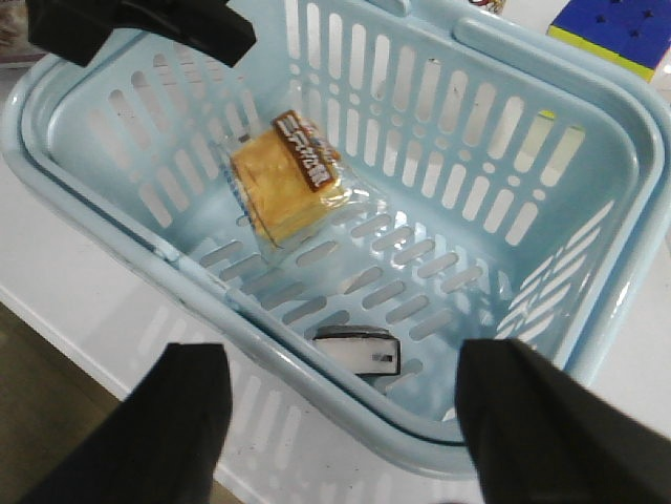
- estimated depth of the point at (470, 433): 0.10m.
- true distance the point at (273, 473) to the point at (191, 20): 0.29m.
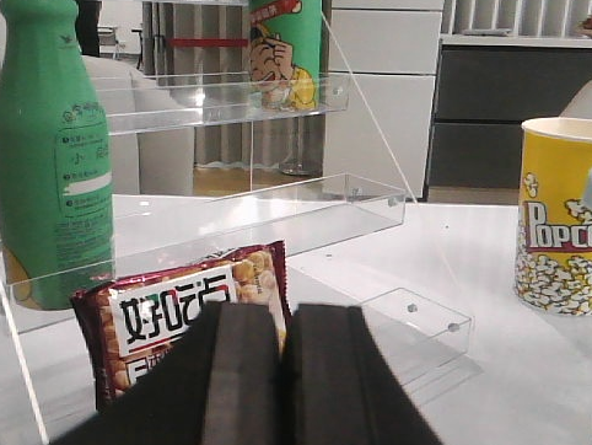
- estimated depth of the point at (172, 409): 0.08m.
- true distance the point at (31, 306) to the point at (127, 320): 0.06m.
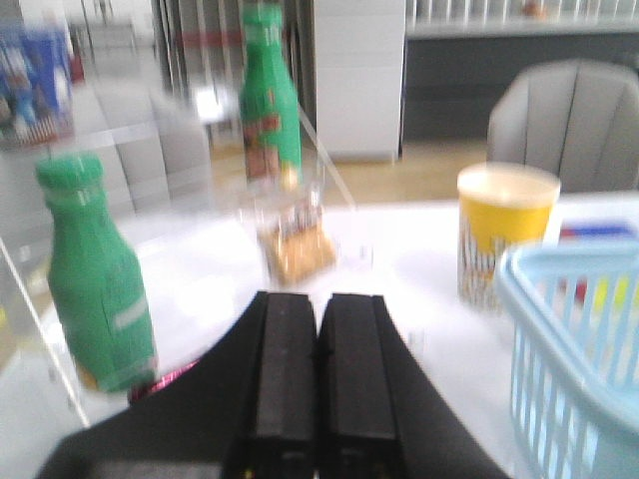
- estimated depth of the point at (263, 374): 0.08m.
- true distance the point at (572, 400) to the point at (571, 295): 0.18m.
